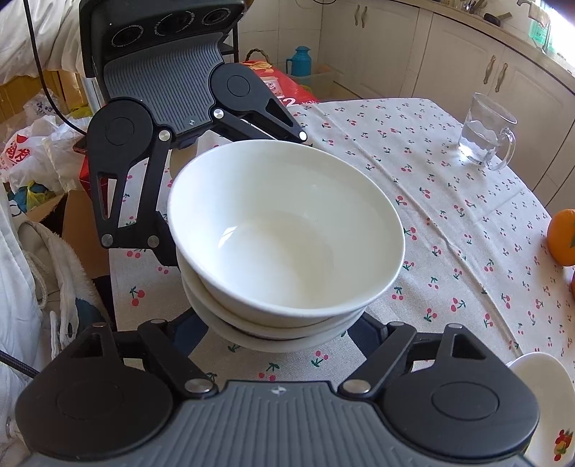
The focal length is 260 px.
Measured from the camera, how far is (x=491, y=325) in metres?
0.179

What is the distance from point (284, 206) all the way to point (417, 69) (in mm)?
1336

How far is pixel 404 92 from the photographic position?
3.613 ft

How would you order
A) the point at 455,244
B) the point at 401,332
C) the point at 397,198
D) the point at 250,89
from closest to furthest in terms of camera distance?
the point at 401,332
the point at 250,89
the point at 455,244
the point at 397,198

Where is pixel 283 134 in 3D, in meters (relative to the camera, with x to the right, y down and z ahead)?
(0.003, -0.083, 0.186)

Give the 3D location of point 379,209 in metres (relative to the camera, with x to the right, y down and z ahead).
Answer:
(0.050, -0.019, 0.126)

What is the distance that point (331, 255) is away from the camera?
138 mm

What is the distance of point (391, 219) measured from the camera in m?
0.118

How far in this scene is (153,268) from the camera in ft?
0.665

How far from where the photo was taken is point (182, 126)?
0.473 feet

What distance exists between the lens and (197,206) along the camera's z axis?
0.117 meters

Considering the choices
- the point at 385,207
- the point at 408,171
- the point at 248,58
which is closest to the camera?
the point at 385,207

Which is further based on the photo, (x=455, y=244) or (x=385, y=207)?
(x=455, y=244)

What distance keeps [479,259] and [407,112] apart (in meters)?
0.303

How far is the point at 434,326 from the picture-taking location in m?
0.182

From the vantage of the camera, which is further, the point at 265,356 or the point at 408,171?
the point at 408,171

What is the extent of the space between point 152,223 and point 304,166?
0.304 feet

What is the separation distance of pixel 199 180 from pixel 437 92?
1.310 m

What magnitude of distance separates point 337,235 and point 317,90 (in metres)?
1.678

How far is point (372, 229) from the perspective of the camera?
0.411 ft

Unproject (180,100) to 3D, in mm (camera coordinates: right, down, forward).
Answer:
(-61, -92, 141)

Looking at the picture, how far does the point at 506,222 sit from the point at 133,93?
40.8 cm

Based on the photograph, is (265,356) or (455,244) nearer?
(265,356)
